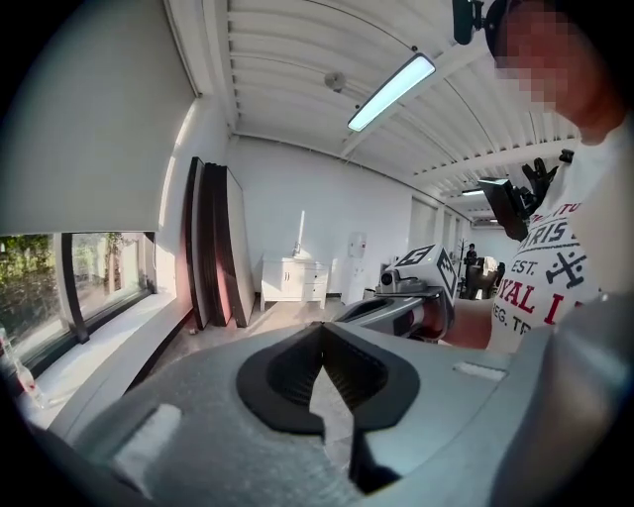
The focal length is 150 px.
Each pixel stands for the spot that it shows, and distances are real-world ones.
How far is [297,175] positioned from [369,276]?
2.369 metres

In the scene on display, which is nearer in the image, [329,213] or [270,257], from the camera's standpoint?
[270,257]

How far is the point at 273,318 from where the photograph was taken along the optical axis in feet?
5.692

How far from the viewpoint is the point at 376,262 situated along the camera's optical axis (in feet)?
9.811

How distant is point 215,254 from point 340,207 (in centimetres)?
211.9

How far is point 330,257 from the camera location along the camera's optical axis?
8.658 feet

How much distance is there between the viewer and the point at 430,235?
3.772 metres

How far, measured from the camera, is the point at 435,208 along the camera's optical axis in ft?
12.513

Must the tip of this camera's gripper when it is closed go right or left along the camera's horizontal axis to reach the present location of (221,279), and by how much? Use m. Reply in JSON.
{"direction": "left", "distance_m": 1.002}

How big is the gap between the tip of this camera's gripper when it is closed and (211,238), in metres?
1.582

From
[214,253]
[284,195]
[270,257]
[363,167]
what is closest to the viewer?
[214,253]

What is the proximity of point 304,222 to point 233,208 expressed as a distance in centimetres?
118.9

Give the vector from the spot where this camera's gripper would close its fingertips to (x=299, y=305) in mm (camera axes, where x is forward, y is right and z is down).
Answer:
(2113, -280, 792)

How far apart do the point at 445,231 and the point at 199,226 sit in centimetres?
611.4

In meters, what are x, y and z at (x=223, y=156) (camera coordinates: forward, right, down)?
(1.787, -1.395, -1.403)

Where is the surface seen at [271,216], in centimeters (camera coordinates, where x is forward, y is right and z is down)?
(226.4, -71.4, -54.8)

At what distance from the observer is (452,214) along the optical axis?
408.2cm

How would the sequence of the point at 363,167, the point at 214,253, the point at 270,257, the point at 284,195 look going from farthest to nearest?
the point at 363,167 > the point at 284,195 > the point at 270,257 > the point at 214,253

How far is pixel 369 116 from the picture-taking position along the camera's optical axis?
47.47 inches

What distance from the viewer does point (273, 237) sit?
7.559ft

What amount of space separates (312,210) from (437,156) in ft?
8.167

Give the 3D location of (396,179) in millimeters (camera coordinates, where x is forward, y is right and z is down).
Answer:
(2949, 1792, -1613)

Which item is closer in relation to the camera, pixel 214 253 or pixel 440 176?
pixel 214 253

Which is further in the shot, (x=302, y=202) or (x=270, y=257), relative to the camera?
(x=302, y=202)

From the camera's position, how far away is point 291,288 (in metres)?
2.004

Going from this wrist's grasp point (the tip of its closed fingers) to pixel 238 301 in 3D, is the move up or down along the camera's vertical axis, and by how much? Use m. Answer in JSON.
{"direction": "down", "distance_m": 0.476}

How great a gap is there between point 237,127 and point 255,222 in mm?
1594
